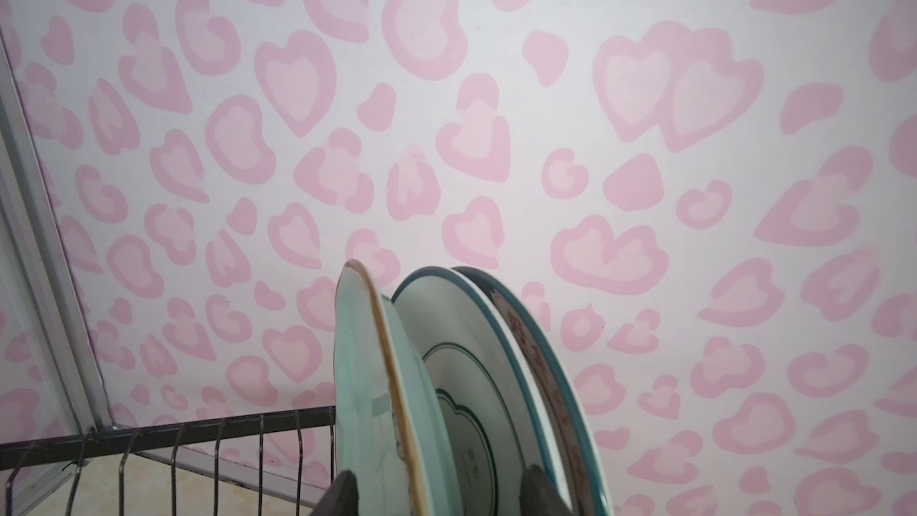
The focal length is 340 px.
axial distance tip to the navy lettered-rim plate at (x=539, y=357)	27 millimetres
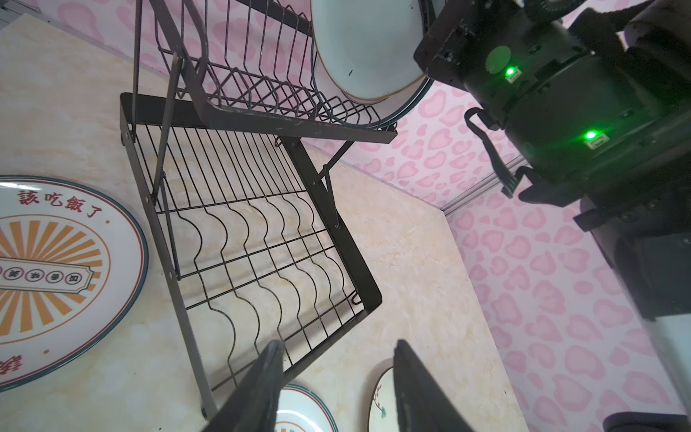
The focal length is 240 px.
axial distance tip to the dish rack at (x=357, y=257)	309 millimetres
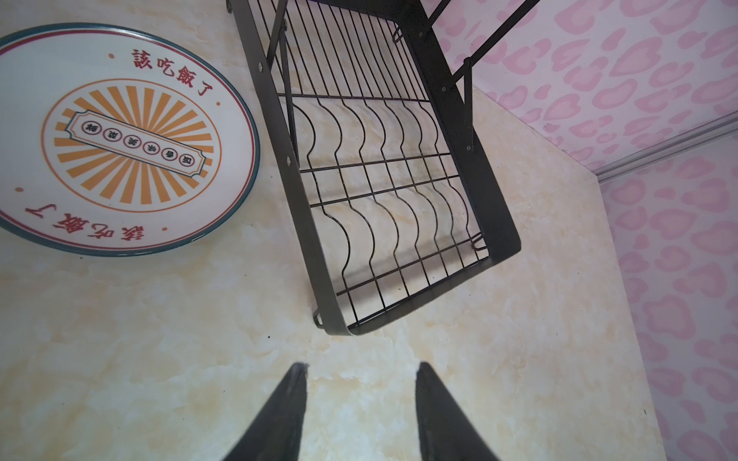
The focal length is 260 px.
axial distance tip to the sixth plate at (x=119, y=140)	172 millimetres
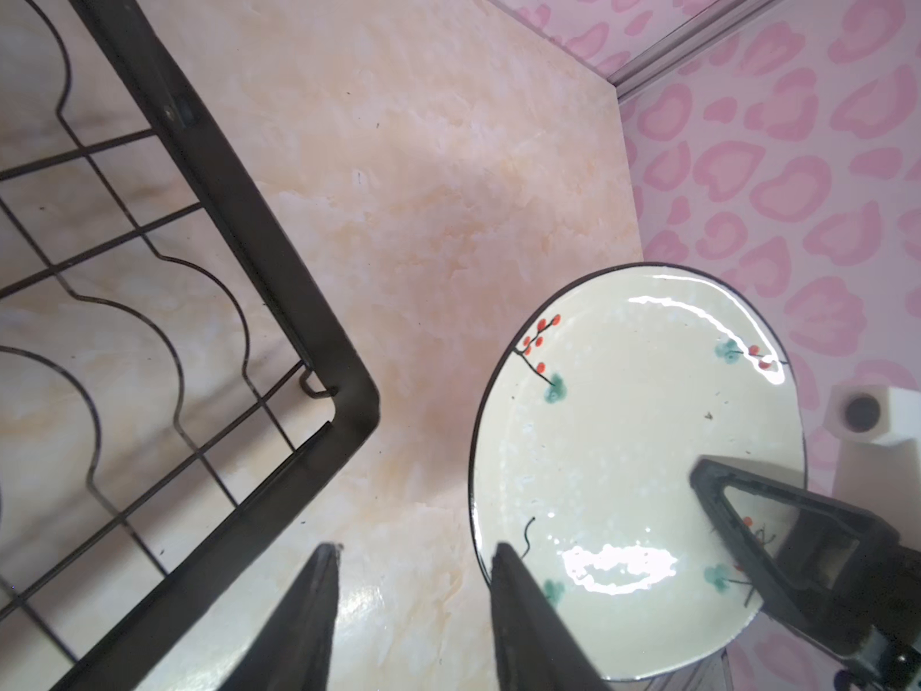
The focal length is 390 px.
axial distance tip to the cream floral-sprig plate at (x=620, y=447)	99 millimetres
